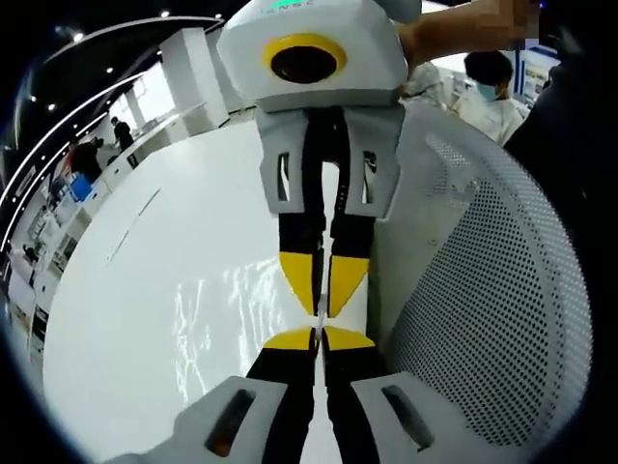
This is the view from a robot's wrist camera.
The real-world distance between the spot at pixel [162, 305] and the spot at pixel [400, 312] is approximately 32 centimeters.
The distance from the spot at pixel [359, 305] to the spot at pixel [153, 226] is 46 centimeters.
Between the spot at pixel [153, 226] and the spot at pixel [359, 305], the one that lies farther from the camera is the spot at pixel [153, 226].
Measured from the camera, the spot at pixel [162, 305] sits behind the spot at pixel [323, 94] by 15 centimeters.
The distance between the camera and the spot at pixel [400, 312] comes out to 19 centimeters.
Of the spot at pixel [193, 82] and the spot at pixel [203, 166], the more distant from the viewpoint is the spot at pixel [193, 82].
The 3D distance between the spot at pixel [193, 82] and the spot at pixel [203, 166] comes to 432 centimeters.
